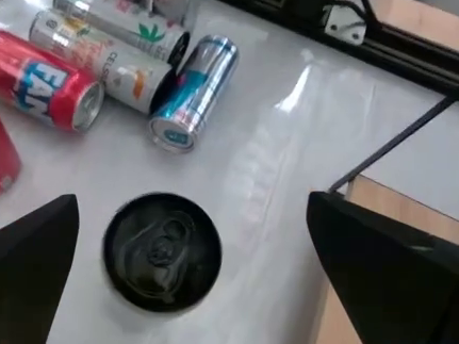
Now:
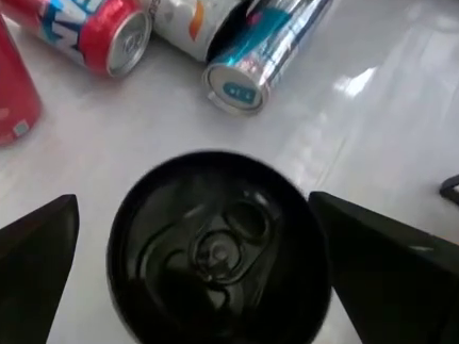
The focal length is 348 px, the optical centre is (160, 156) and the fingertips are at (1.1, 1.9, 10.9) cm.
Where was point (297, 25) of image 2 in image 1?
[213, 82]
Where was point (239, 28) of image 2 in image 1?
[171, 87]
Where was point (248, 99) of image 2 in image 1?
[183, 141]
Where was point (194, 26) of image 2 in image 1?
[137, 89]
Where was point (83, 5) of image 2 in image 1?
[50, 82]
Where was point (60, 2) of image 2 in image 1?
[31, 80]
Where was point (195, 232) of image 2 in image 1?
[148, 239]
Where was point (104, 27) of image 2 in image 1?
[69, 97]
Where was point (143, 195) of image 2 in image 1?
[117, 222]
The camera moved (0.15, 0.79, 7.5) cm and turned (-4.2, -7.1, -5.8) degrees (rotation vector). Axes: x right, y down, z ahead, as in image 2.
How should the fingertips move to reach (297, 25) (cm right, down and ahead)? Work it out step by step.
Match in image 1: (213, 82)
Lens distortion: small
Without the rotation = (213, 82) rotated by (4.2, 7.1, 5.8) degrees = (269, 61)
Shift in y = 61 - 25 = 36 px
Pixels from centre = 61 - 156 = -95 px
Depth = (focal length * move down - pixels from centre * move ahead) / shift = (348 * 0.79 - (-95) * 7.5) / 36 = (274.92 - (-712.5)) / 36 = 987.42 / 36 = 27.4 cm
Right of the camera = (x - centre x) * depth / focal length = (297 - 160) * 27.4 / 348 = 10.8 cm
Down from the camera = (y - centre y) * depth / focal length = (25 - 156) * 27.4 / 348 = -10.3 cm
Offset = (right, down, depth) - fingertips = (10.8, -10.3, 27.4) - (1.1, 1.9, 10.9) = (9.7, -12.2, 16.5) cm
Is that point where the fingertips would close? no
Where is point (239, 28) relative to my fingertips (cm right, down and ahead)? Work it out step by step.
Match in image 1: (171, 87)
Lens distortion: small
Without the rotation = (171, 87) rotated by (4.2, 7.1, 5.8) degrees = (224, 63)
Shift in y = 63 - 28 = 35 px
Pixels from centre = 63 - 156 = -93 px
Depth = (focal length * move down - pixels from centre * move ahead) / shift = (348 * 0.79 - (-93) * 7.5) / 35 = (274.92 - (-697.5)) / 35 = 972.42 / 35 = 27.8 cm
Right of the camera = (x - centre x) * depth / focal length = (239 - 160) * 27.8 / 348 = 6.3 cm
Down from the camera = (y - centre y) * depth / focal length = (28 - 156) * 27.8 / 348 = -10.2 cm
Offset = (right, down, depth) - fingertips = (6.3, -10.2, 27.8) - (1.1, 1.9, 10.9) = (5.2, -12.1, 16.9) cm
Is that point where the fingertips would close? no
